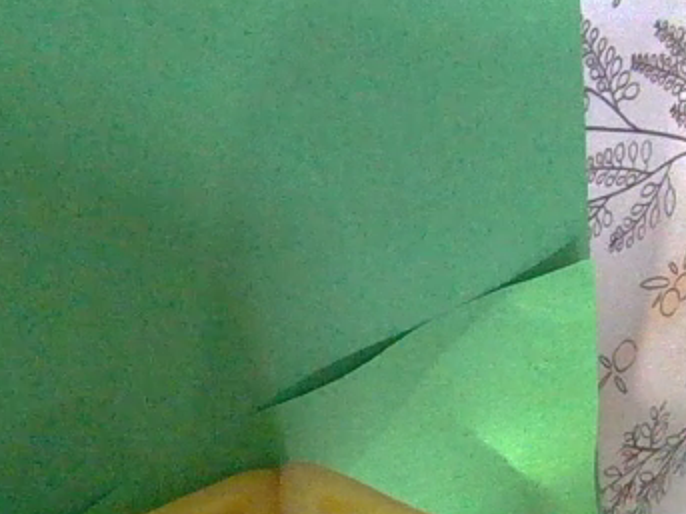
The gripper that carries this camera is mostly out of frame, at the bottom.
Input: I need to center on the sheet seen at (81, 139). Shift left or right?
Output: left
